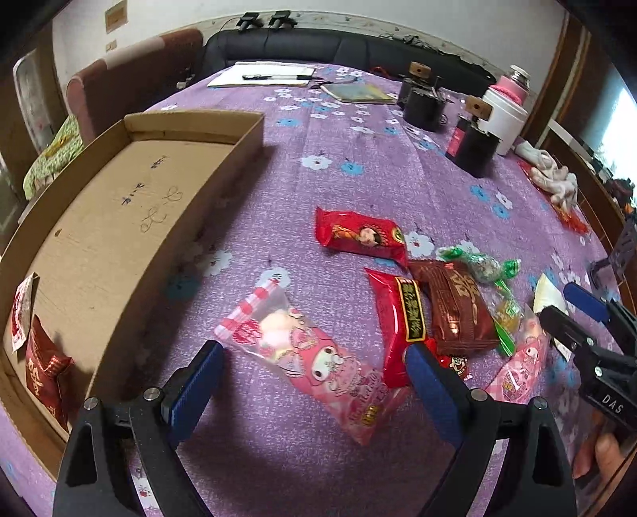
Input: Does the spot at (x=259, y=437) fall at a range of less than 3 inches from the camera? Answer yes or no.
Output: No.
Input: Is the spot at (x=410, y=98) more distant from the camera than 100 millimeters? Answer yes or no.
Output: Yes.
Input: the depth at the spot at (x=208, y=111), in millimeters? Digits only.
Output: 181
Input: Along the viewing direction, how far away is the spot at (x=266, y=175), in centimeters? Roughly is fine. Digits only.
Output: 19
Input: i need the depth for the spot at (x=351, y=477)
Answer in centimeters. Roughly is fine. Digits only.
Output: 9
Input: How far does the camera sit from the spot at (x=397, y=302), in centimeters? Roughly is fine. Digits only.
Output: 12
